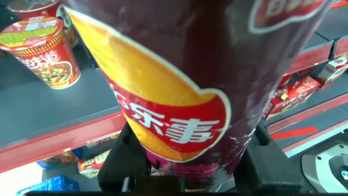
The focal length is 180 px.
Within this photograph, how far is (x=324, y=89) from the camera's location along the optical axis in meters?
0.849

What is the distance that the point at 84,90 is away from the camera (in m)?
0.319

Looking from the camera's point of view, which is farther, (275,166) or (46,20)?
(46,20)

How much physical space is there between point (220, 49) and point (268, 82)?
0.018 metres

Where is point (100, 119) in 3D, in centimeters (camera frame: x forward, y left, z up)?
(28.0, 11.6, -3.0)

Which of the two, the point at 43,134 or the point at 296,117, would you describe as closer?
the point at 43,134

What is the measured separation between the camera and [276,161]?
2.83 inches

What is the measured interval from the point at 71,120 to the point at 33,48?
11.7 cm

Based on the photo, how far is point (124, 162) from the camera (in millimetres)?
75

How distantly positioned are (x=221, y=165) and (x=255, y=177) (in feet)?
0.044

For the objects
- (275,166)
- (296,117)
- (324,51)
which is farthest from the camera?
(296,117)

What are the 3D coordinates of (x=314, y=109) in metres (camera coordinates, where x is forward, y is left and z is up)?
(0.795, -0.638, -0.040)

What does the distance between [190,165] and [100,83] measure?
0.997ft

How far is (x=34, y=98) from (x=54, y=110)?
5.6 cm

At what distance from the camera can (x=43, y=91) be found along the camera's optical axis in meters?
0.320

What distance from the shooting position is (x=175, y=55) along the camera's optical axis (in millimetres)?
36

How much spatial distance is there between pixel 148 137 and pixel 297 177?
58 millimetres

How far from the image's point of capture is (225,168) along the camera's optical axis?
0.248 ft

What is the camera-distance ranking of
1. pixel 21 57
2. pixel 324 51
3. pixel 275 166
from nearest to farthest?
pixel 275 166 → pixel 21 57 → pixel 324 51

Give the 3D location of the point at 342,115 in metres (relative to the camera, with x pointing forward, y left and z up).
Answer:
(1.235, -1.187, -0.101)

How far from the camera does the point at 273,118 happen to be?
2.434 feet

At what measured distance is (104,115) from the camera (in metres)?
0.282

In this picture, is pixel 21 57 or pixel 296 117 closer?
pixel 21 57
